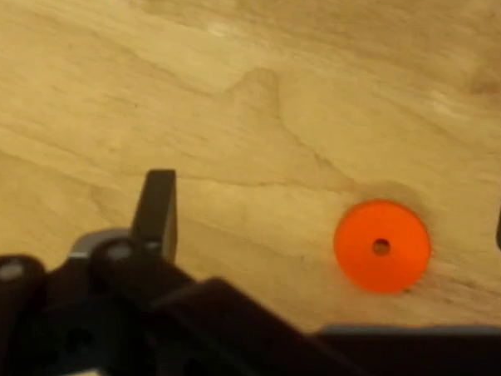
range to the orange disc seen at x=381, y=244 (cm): 24.6
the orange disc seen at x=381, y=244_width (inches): 1.5
